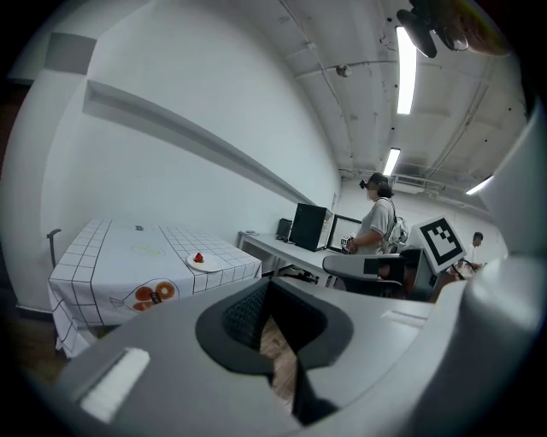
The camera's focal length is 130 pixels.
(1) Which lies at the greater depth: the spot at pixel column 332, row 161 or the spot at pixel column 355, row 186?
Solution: spot at pixel column 355, row 186
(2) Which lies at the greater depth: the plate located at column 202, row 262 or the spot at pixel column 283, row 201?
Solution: spot at pixel column 283, row 201
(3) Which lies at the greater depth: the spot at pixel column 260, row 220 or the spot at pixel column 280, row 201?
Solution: spot at pixel column 280, row 201
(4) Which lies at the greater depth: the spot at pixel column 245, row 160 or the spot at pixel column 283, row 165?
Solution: spot at pixel column 283, row 165
